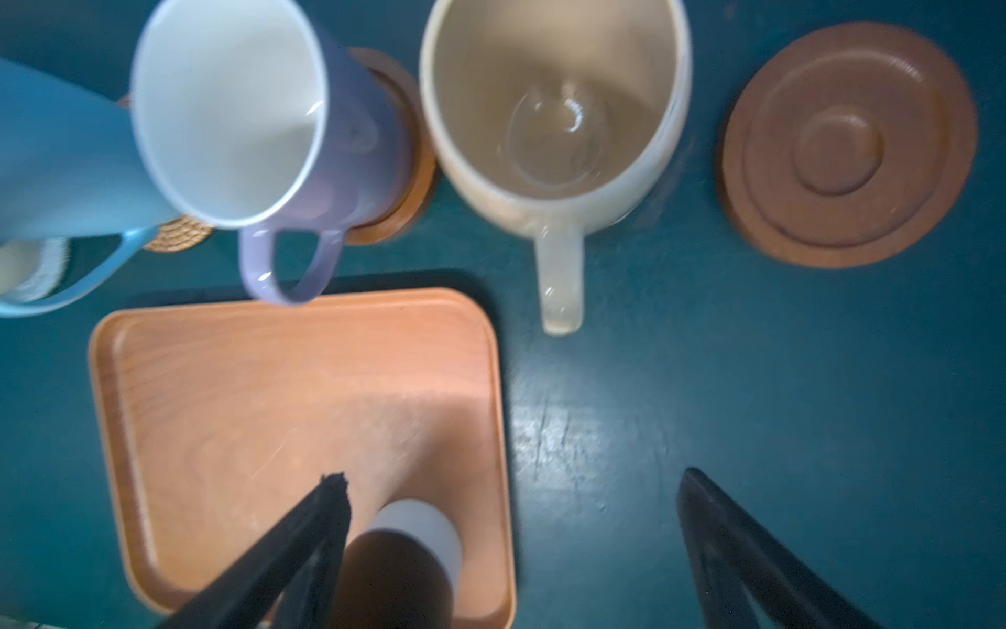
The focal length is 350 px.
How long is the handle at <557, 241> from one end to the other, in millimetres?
42

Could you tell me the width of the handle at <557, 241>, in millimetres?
17

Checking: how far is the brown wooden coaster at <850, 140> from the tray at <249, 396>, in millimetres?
393

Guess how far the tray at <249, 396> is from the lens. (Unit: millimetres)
255

